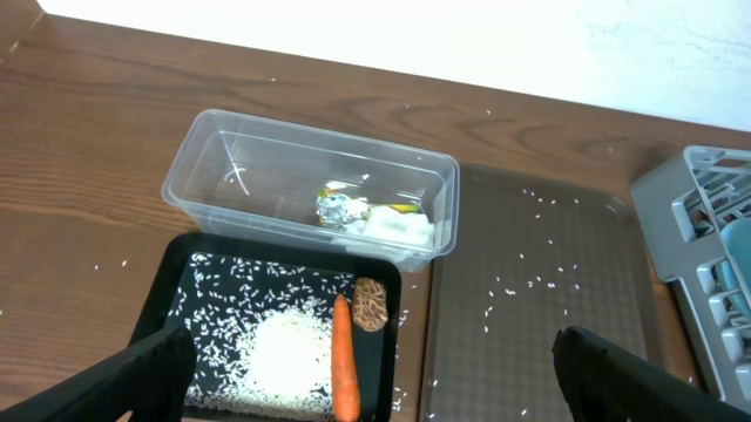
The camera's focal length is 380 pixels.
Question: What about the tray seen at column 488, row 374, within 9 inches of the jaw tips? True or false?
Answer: False

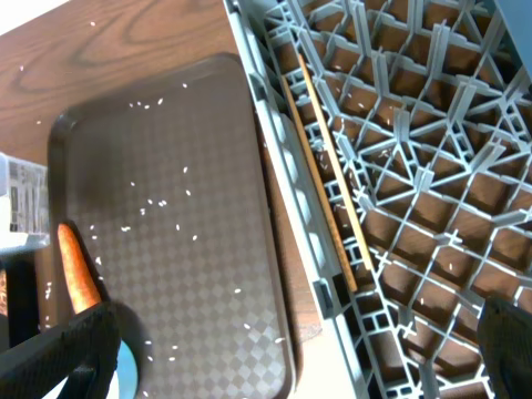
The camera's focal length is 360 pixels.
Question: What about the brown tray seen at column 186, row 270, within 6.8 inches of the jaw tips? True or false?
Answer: False

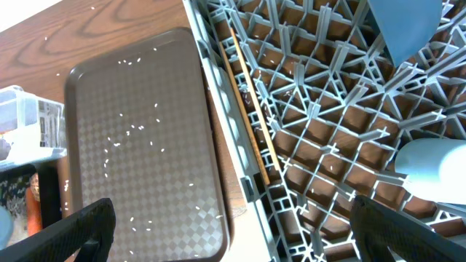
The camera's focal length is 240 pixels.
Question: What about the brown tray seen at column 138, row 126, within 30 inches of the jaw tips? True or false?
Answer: True

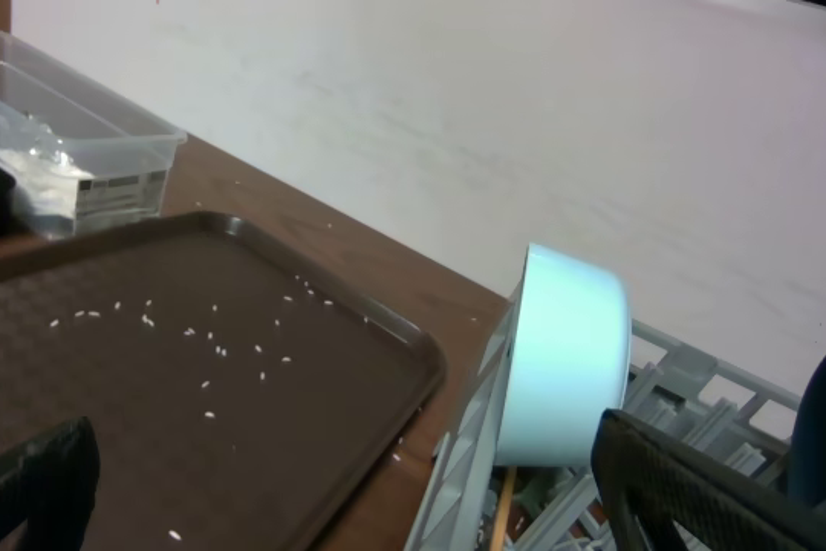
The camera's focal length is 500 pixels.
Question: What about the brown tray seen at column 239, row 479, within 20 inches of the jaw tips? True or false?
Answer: True

